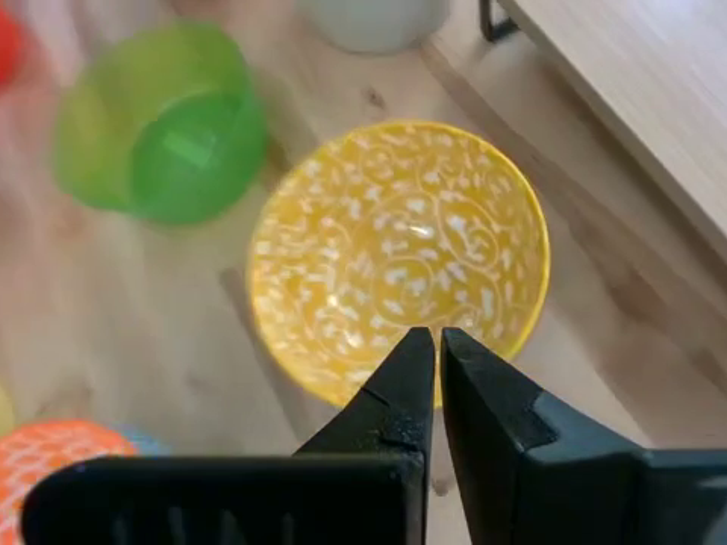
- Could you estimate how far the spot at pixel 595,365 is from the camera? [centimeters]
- 21.3 cm.
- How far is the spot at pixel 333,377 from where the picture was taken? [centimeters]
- 19.5 cm.
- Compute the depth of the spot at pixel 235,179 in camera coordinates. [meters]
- 0.283 m.
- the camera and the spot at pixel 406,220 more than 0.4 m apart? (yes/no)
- No.
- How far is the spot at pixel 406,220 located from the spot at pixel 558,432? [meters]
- 0.191 m.
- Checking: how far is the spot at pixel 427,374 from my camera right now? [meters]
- 0.080 m.
